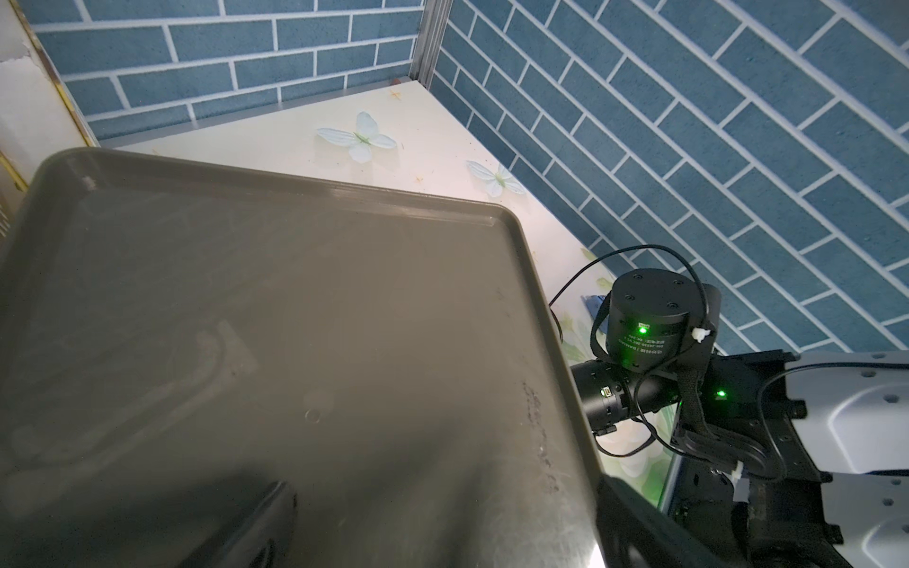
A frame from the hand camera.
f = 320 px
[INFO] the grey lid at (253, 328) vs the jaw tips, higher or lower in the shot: higher
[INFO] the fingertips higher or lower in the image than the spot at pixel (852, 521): higher
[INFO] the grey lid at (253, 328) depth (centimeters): 11.7
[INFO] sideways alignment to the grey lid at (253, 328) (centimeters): 7.0 to the left
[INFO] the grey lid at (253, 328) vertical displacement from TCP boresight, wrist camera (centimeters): 2.8 up
